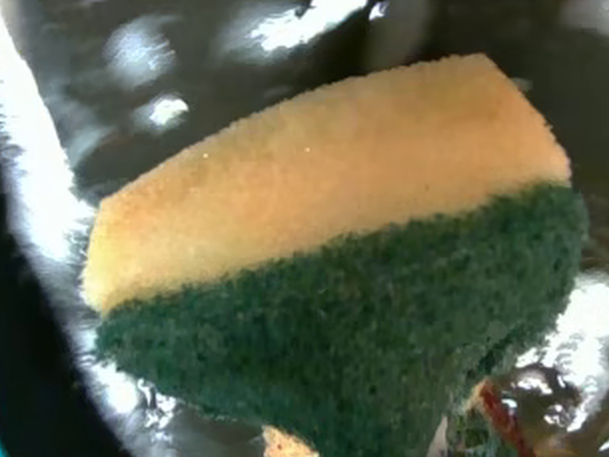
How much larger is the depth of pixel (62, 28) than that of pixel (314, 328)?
2.3 inches.
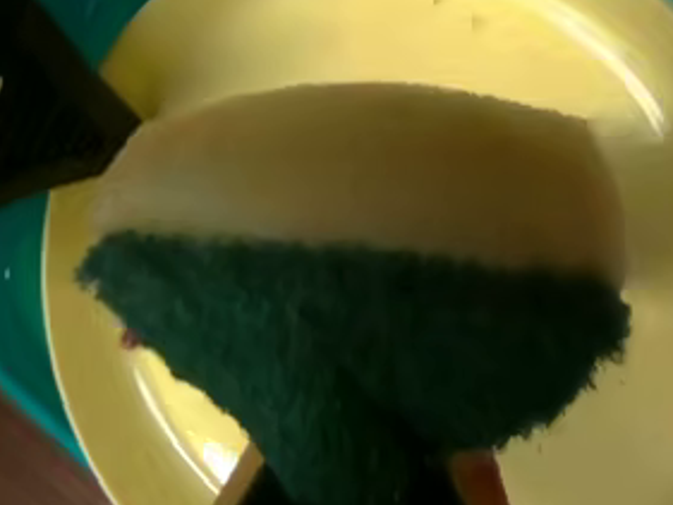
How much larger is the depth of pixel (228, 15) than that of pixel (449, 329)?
5.3 inches.
